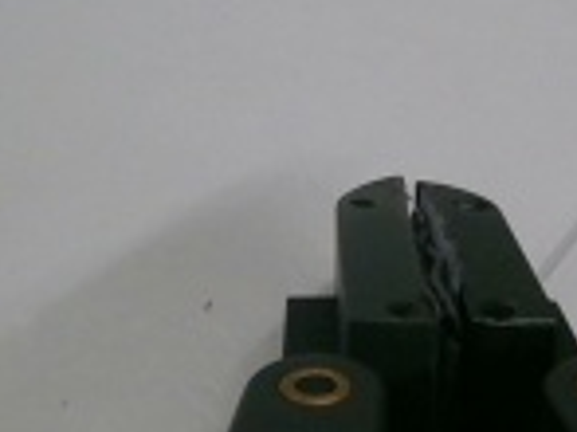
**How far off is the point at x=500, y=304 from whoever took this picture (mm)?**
approx. 76 mm

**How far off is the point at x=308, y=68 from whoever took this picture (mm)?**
approx. 128 mm

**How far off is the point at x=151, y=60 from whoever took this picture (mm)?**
approx. 123 mm

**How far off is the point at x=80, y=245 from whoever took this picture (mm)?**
approx. 106 mm

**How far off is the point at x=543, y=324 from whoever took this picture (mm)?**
approx. 73 mm

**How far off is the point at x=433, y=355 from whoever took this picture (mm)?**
approx. 74 mm

